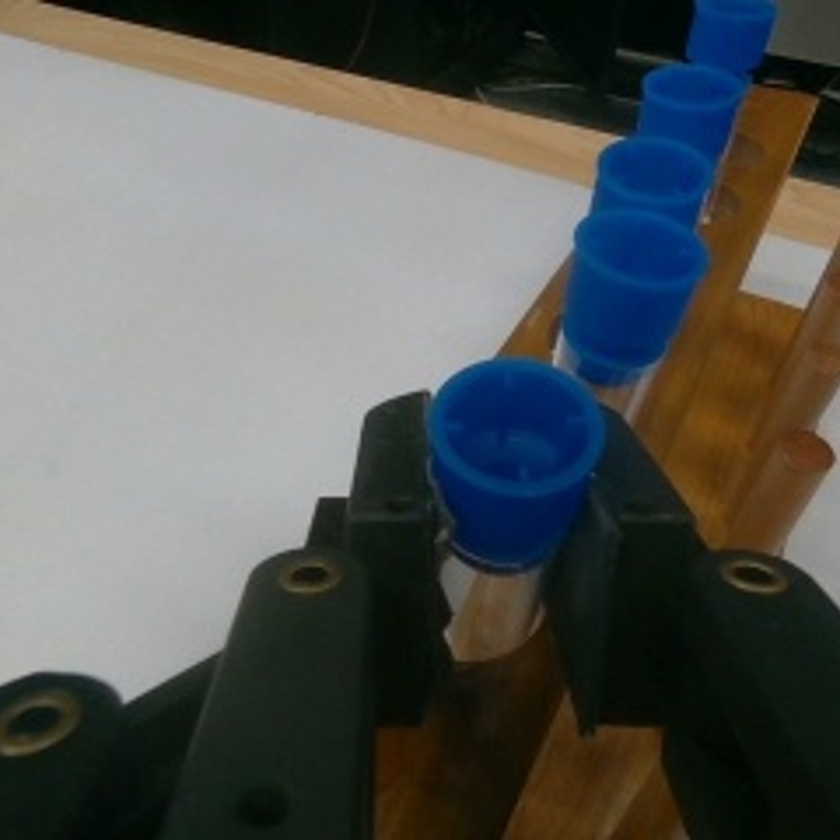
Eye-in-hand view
- the blue cap seen at <512, 414>, width
[cm]
- Something like 1.7 cm.
- What does the blue cap seen at <512, 414> measure lengthwise, in cm?
- About 2.4 cm, I think.
- Quick check: width of the blue-capped tube seen at <638, 253>, in cm?
- 1.2 cm or so.
